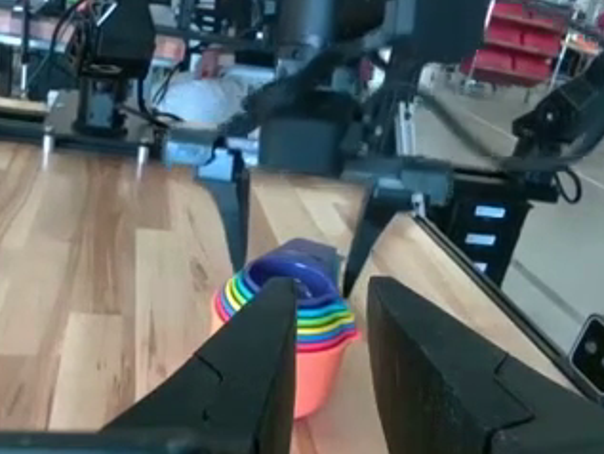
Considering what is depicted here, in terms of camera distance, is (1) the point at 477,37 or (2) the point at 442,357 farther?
(1) the point at 477,37

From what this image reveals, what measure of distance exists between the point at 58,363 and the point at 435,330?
334mm

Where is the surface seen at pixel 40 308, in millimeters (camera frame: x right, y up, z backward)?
(-177, -55, -414)

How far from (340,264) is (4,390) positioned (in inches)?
8.53

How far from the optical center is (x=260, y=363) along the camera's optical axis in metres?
0.073

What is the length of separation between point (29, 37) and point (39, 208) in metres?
1.333

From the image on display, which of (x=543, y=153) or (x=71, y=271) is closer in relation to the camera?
(x=71, y=271)

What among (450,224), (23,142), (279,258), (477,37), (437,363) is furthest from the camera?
(450,224)

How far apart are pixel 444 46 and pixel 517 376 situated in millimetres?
271

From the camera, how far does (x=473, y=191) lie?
87.2cm

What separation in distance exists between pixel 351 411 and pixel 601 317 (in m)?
0.202

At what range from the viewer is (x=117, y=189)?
627 millimetres

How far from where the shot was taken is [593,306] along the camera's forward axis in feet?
9.041

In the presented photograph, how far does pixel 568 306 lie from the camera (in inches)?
107.09

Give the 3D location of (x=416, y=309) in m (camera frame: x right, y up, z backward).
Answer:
(0.017, -0.012, -0.092)

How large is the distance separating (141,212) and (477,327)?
32.1 cm

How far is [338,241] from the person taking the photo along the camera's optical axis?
2.035 ft

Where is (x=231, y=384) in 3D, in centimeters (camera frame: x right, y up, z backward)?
(-0.8, -1.7, -6.7)

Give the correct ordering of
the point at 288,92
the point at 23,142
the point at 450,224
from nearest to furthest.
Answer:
the point at 288,92 → the point at 23,142 → the point at 450,224

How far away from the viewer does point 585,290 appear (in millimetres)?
2894

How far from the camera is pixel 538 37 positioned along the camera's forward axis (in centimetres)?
425.9

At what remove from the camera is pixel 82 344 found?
38.7cm
